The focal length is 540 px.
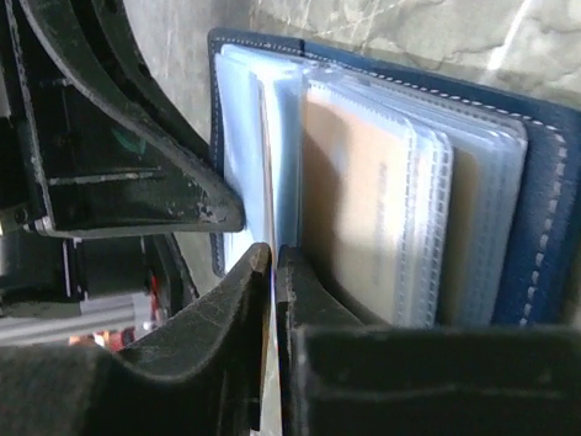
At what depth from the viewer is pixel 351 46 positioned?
0.137 meters

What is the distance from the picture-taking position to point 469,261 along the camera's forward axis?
0.312 ft

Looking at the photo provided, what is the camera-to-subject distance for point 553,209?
0.079m

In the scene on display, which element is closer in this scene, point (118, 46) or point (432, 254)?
point (432, 254)

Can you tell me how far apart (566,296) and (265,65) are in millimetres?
110

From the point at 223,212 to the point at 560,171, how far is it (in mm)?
146

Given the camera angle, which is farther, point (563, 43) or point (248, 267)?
point (248, 267)

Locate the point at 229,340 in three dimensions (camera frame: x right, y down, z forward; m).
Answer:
(-0.009, 0.018, 0.082)

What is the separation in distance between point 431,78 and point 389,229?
32 millimetres

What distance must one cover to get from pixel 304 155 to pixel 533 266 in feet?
0.251

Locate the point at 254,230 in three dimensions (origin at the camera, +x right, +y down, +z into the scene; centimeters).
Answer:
(-1.3, 0.5, 19.9)

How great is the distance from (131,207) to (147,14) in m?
0.301

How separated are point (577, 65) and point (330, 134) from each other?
0.209 feet

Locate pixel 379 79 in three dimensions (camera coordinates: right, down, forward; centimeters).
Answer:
(2.0, -3.1, 11.9)

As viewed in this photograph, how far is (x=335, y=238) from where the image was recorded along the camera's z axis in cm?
13.5

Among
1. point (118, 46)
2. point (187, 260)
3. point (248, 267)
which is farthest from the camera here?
point (187, 260)

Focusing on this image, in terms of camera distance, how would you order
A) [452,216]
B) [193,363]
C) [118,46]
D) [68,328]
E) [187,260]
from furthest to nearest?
1. [68,328]
2. [187,260]
3. [118,46]
4. [452,216]
5. [193,363]

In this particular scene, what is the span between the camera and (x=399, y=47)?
11.8 centimetres

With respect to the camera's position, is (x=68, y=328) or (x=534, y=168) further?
(x=68, y=328)

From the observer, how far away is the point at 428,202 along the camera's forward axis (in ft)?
0.323

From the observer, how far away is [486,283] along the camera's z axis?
0.093 meters

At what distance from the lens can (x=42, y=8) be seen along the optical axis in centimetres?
19.7

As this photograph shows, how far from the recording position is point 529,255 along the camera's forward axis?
0.276ft
